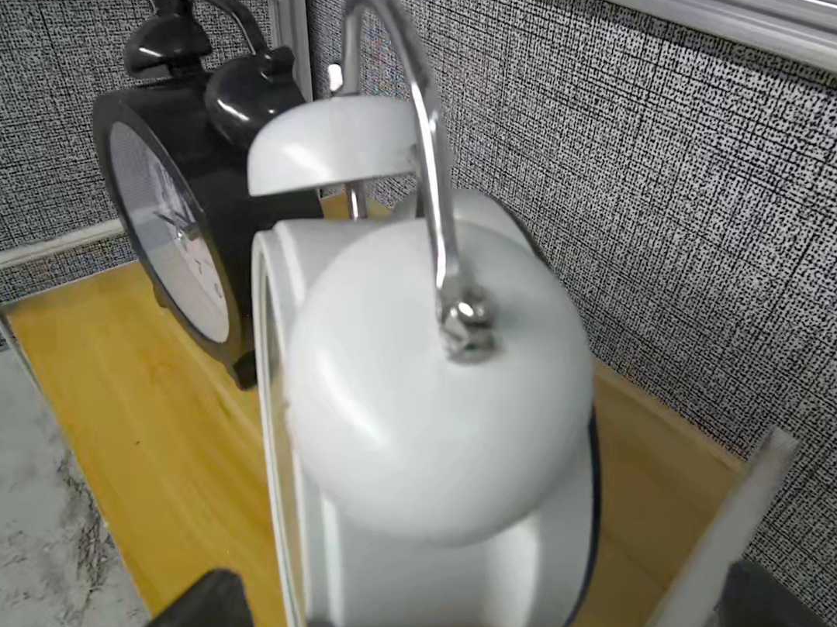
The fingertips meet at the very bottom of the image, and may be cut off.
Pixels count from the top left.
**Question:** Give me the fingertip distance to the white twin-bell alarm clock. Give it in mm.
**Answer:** About 49 mm.

